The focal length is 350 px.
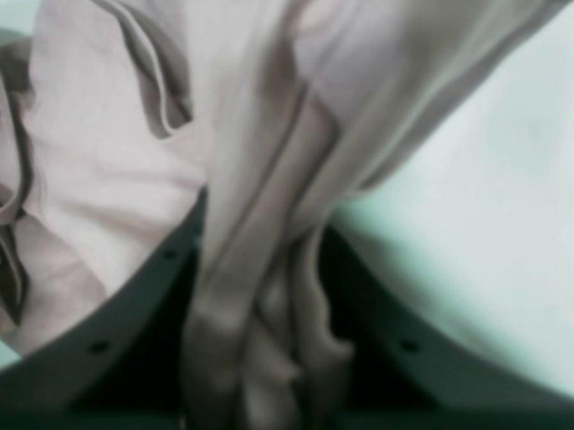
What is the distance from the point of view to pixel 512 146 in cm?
11.1

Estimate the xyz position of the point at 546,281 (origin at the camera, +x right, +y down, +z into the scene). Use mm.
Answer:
(76, 20, 110)

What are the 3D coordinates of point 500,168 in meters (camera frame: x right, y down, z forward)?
(0.064, -0.014, 0.113)

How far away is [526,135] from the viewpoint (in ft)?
0.360

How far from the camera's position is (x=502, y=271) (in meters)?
0.114

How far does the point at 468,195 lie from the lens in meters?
0.116

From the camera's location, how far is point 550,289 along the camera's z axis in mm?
109

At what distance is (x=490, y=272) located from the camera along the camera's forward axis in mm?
115

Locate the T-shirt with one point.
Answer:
[101, 168]

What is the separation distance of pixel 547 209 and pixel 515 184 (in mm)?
11

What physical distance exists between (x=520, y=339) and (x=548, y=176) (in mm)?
49

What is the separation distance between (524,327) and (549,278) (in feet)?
0.054

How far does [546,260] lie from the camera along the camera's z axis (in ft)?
0.359

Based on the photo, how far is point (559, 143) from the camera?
4.20 inches
